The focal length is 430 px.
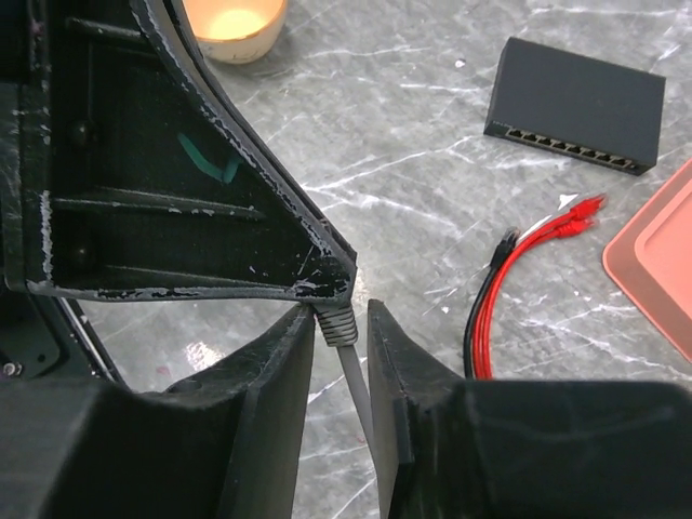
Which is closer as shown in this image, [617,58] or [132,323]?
[132,323]

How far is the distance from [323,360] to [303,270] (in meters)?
0.247

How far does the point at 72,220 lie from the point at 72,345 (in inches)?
12.32

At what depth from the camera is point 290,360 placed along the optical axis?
0.102m

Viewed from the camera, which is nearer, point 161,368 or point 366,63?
point 161,368

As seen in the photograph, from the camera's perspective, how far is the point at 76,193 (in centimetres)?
10.2

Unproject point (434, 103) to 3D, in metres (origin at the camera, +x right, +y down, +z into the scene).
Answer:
(0.080, -0.155, 0.426)

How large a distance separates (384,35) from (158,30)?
1.334ft

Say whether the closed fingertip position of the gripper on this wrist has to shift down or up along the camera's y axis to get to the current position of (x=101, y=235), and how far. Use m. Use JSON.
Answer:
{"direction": "up", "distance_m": 0.024}

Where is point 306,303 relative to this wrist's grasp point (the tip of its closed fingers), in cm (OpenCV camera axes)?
(-1.0, -0.4, -1.4)

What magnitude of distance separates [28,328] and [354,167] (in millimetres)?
312

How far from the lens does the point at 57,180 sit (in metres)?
0.096

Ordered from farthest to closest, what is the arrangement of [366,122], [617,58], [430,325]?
[617,58], [366,122], [430,325]

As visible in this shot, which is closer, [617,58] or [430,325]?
[430,325]

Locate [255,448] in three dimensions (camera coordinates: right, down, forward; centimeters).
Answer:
(-1.6, 3.1, 6.9)

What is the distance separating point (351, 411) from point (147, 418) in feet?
1.077

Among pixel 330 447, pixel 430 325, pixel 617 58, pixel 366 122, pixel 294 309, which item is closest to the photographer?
pixel 294 309

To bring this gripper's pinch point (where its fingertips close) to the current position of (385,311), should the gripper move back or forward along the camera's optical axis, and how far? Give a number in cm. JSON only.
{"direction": "back", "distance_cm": 2.1}

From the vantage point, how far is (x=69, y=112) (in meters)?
0.095

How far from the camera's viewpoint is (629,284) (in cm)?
37.3

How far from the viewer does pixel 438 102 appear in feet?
1.400

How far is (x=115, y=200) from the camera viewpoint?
10.5cm

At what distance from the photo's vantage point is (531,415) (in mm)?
32

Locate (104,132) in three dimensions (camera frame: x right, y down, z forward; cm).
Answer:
(-6.2, -3.1, 10.5)

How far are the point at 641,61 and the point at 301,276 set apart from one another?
1.645 feet

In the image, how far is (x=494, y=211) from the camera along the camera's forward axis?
398 millimetres

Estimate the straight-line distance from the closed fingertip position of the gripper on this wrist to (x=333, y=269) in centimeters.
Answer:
2.5
